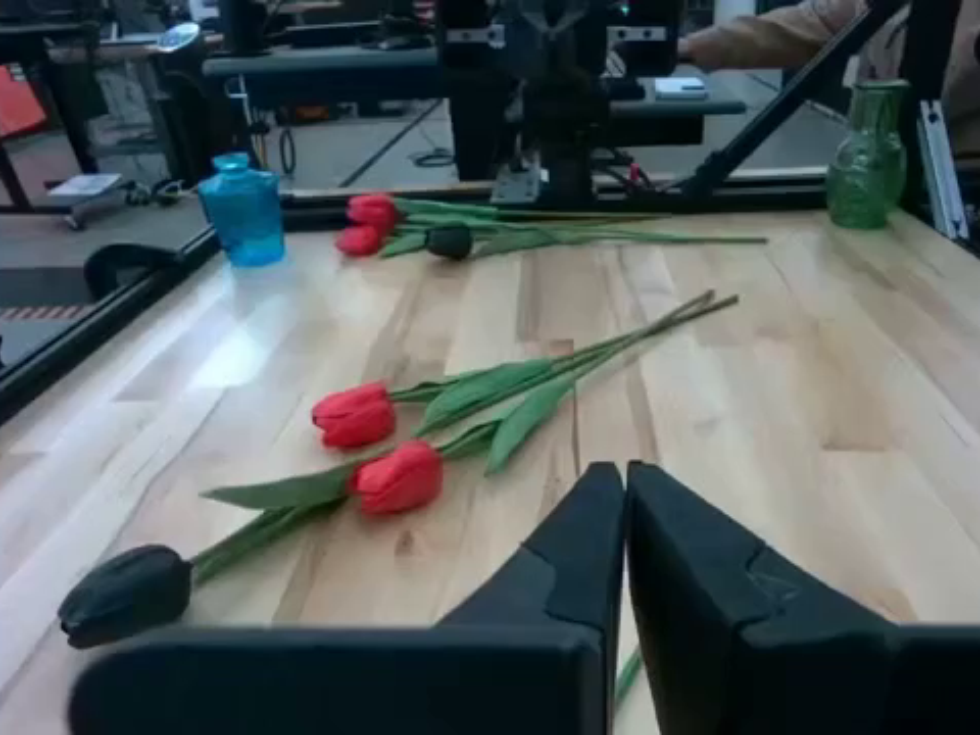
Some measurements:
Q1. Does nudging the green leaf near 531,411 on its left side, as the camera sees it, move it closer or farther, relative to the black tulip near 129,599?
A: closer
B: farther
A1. B: farther

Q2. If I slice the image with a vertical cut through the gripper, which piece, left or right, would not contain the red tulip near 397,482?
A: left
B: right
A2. B: right

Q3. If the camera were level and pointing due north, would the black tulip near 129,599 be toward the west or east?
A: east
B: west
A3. B: west

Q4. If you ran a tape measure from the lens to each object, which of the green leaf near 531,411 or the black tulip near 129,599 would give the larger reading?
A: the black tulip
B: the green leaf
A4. B: the green leaf

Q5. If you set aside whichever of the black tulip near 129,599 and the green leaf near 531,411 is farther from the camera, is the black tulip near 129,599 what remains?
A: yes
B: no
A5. A: yes

